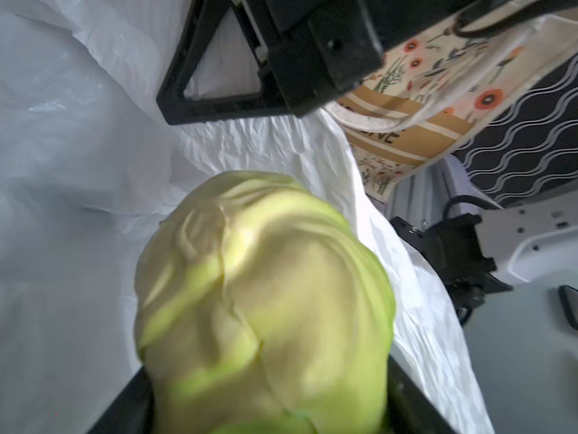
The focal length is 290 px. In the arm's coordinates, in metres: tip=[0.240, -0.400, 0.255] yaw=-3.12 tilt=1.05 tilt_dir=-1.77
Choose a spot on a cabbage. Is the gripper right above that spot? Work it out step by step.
Cabbage: at (260, 322)
Going straight down, the gripper lands at: (271, 360)
Gap right in the image: about -0.016 m
Gap up in the image: about 0.004 m
Image right, in the arm's axes = (cos(yaw), sin(yaw)) = (cos(-3.12), sin(-3.12)) = (-1.000, -0.022)
Image up, in the arm's axes = (-sin(yaw), cos(yaw)) = (0.022, -1.000)
Move = gap right * image right + gap up * image up = -0.016 * (-1.000, -0.022) + 0.004 * (0.022, -1.000) = (0.016, -0.004) m
New position = tip + move = (0.240, -0.400) + (0.016, -0.004) = (0.256, -0.404) m
Distance to move = sqrt(0.016^2 + (-0.004)^2) = 0.016 m
Lined up (within 0.02 m)? 0.016 < 0.02, so yes
